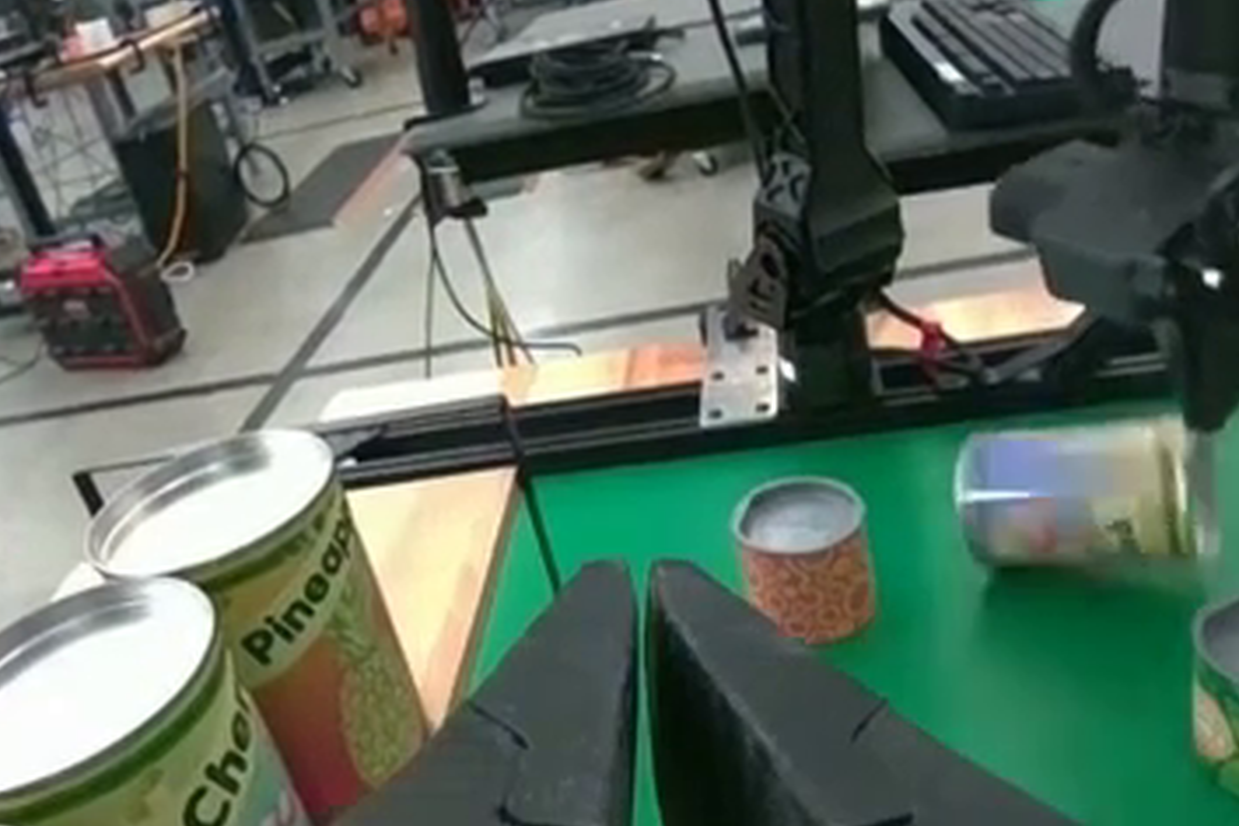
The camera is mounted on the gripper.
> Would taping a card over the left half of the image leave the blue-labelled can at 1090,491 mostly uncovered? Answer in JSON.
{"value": "yes"}
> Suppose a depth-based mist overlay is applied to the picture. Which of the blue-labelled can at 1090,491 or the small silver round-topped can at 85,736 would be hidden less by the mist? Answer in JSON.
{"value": "the small silver round-topped can"}
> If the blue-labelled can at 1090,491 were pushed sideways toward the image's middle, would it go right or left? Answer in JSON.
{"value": "left"}
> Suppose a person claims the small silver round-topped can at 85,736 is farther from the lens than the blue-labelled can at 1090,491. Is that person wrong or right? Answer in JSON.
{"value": "wrong"}
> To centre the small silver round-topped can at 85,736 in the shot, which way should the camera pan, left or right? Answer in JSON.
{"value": "left"}
